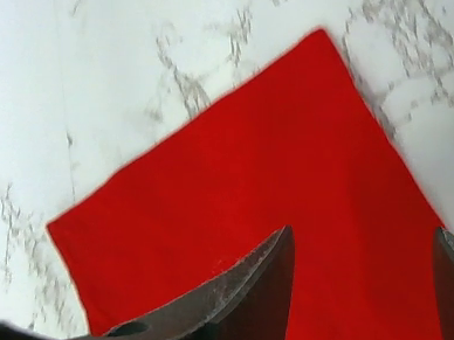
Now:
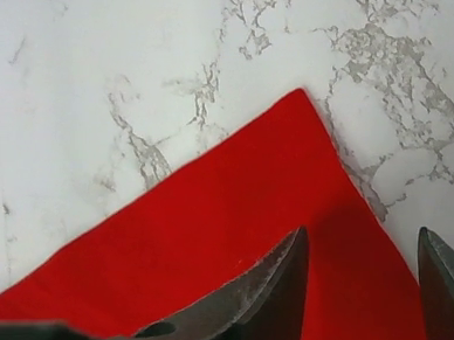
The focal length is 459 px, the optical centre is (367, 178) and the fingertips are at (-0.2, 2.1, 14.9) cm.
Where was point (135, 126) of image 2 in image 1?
[179, 66]
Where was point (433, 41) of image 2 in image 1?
out of view
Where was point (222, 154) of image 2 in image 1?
[254, 86]
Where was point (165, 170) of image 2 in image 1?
[205, 102]
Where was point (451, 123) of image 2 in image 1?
[449, 54]
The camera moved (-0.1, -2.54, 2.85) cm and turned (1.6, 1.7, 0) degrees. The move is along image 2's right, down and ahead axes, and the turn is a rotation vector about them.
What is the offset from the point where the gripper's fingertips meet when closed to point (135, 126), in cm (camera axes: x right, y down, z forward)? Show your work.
Same point in image 1: (179, 66)
Lens distortion: small
Without the rotation = (179, 66) rotated by (-1.6, -1.7, 0) degrees = (164, 78)
Parallax in y = 78 − 126 = -48 px
Pixels from centre = 78 − 178 = -100 px
Depth = (focal length × move down − pixels from centre × move ahead) ÷ parallax = (459 × (-2.54) − (-100) × 2.85) ÷ (-48) = (-1165.86 − (-285)) ÷ (-48) = -880.86 ÷ (-48) = 18.4 cm
Right of the camera = (x − centre x) × depth ÷ focal length = (135 − 367) × 18.4 ÷ 459 = -9.3 cm
Down from the camera = (y − centre y) × depth ÷ focal length = (126 − 178) × 18.4 ÷ 459 = -2.1 cm
Offset = (right, down, depth) − fingertips = (-9.3, -2.1, 18.4) − (-0.2, 2.1, 14.9) = (-9.1, -4.2, 3.5) cm
If I closed now, would that point be between the fingertips? no
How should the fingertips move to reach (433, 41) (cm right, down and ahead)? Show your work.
Same point in image 1: out of view, so can't triangulate
Estimated depth ≈ 15.6 cm
Right of the camera = (x − centre x) × depth ÷ focal length = (433 − 367) × 15.6 ÷ 459 = 2.2 cm
Down from the camera = (y − centre y) × depth ÷ focal length = (41 − 178) × 15.6 ÷ 459 = -4.7 cm
Offset = (right, down, depth) − fingertips = (2.2, -4.7, 15.6) − (-0.2, 2.1, 14.9) = (2.4, -6.8, 0.7) cm
If I closed now, would that point be between the fingertips? no
